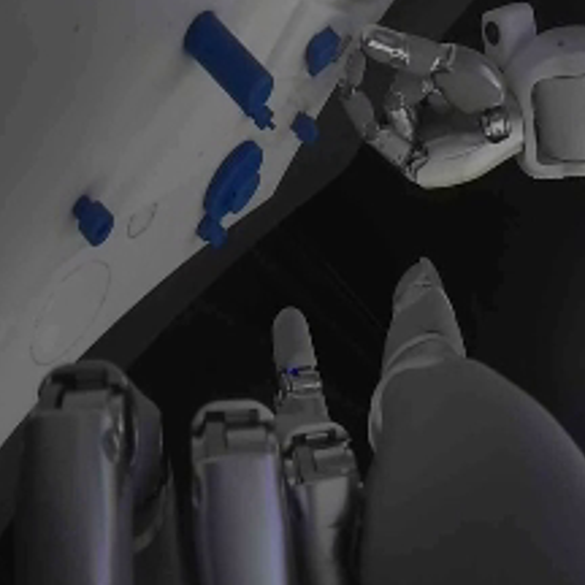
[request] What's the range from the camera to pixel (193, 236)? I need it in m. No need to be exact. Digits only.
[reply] 0.33
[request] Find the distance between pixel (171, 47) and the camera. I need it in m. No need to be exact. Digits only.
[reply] 0.14
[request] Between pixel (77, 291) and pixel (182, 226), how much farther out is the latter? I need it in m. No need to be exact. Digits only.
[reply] 0.09
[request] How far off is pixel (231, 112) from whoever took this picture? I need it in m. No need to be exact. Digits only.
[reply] 0.24
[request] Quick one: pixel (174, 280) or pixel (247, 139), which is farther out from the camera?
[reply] pixel (174, 280)
